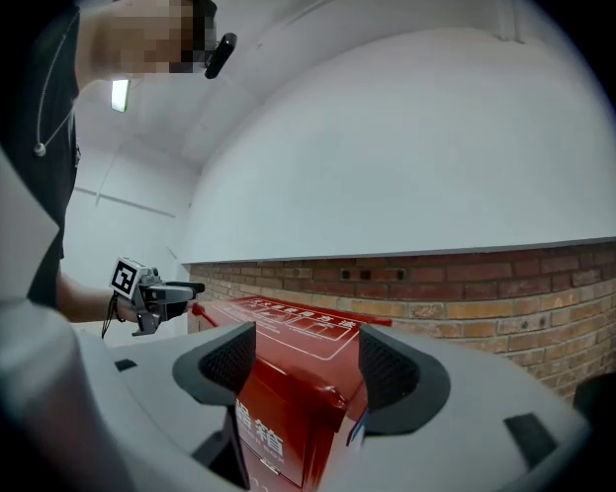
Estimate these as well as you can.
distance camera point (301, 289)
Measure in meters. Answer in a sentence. Measured from the camera, point (301, 289) is 0.651 meters away.
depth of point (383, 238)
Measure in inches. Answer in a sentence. Point (383, 238) lies at roughly 14.8 inches from the camera.
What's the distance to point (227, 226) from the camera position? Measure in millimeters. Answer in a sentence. The camera is separated from point (227, 226) by 926 millimeters.
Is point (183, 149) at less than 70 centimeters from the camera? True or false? False
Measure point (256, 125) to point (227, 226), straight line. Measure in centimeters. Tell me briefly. Straight-line distance, point (256, 125) to point (227, 226): 96.9 centimeters.
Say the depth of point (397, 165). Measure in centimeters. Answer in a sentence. Looking through the camera, point (397, 165) is about 37.8 centimeters away.
